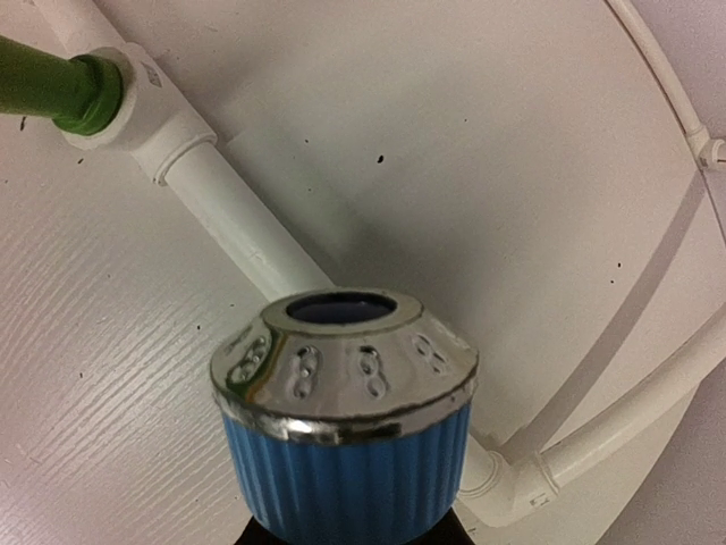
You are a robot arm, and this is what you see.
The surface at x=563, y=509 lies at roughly 23.4 centimetres from the camera.
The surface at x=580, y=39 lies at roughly 23.7 centimetres from the camera.
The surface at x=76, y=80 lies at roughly 8.6 centimetres from the camera.
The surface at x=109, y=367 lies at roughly 15.7 centimetres from the camera.
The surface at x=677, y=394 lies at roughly 15.7 centimetres from the camera.
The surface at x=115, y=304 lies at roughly 15.8 centimetres from the camera.
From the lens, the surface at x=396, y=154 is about 19.5 centimetres away.
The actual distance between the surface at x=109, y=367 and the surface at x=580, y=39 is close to 38.5 centimetres.
